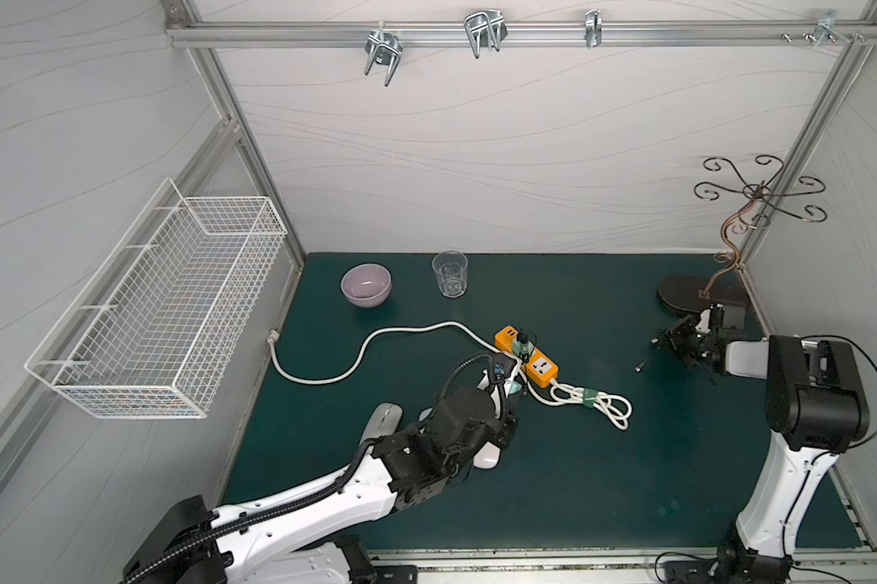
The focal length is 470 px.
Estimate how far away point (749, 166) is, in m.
0.960
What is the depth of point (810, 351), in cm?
61.7
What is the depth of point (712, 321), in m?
0.902
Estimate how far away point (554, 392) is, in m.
0.978
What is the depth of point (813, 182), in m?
0.920
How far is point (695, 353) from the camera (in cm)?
92.8
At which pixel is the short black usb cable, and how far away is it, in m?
(640, 369), 1.018 m
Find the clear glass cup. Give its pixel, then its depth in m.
(450, 267), 1.159 m
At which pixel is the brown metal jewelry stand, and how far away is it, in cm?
(711, 297), 113.9 cm
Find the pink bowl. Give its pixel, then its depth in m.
(366, 285), 1.130 m
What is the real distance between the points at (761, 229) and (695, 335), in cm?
43.1
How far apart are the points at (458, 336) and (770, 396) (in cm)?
66.7
